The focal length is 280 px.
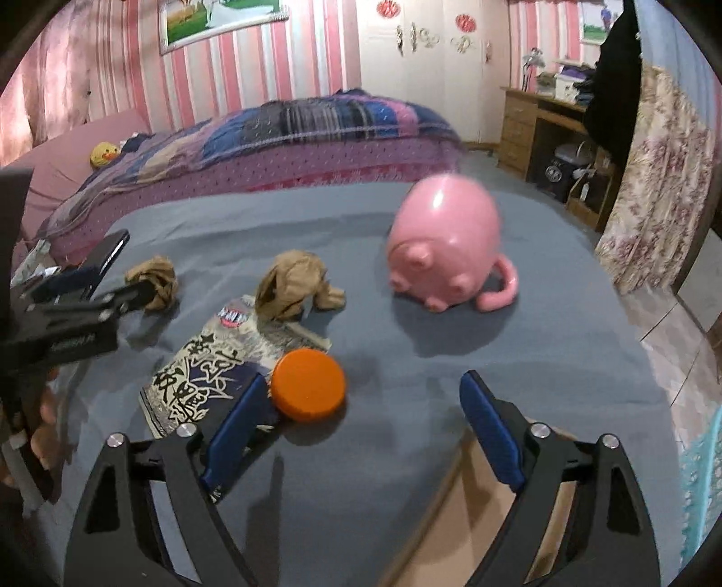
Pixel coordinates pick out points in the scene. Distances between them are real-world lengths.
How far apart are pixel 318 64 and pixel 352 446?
305.5 centimetres

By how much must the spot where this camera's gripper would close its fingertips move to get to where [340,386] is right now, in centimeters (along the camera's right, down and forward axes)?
(-1.2, 1.0, 1.0)

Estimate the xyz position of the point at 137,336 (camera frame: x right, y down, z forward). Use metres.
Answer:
(-0.190, 0.033, 0.178)

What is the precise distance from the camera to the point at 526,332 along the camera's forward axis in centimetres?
16.6

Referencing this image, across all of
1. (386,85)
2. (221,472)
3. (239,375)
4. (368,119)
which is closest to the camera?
(221,472)

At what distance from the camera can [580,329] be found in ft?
0.532

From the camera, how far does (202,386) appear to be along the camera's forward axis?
137mm

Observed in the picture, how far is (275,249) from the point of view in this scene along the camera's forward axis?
0.243m

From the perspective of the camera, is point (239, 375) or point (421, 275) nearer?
point (239, 375)

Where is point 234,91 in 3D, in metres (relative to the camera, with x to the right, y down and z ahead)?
(-1.250, -2.023, 1.972)

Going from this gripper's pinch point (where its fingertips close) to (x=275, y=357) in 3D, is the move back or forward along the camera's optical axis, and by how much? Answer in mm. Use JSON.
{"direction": "forward", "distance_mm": 25}

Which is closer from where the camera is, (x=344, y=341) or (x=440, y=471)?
(x=440, y=471)

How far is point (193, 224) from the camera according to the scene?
28.9 centimetres

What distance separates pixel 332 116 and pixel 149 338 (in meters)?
1.011

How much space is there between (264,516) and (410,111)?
1211 mm

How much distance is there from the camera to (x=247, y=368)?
0.148 metres

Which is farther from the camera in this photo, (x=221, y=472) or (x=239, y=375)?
(x=239, y=375)

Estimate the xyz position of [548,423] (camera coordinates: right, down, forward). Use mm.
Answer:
(104, 71, 117)

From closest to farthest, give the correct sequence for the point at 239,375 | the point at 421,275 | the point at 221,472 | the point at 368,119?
the point at 221,472, the point at 239,375, the point at 421,275, the point at 368,119

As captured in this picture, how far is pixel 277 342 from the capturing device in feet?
0.537

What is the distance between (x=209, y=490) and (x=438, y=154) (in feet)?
3.911

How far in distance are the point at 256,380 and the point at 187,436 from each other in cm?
4.1

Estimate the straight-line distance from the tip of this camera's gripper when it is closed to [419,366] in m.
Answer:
0.042

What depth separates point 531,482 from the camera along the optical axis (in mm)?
48

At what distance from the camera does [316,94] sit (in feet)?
7.336

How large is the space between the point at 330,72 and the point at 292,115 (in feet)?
6.415

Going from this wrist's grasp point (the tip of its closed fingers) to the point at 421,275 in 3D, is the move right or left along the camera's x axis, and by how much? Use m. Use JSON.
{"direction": "right", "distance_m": 0.035}
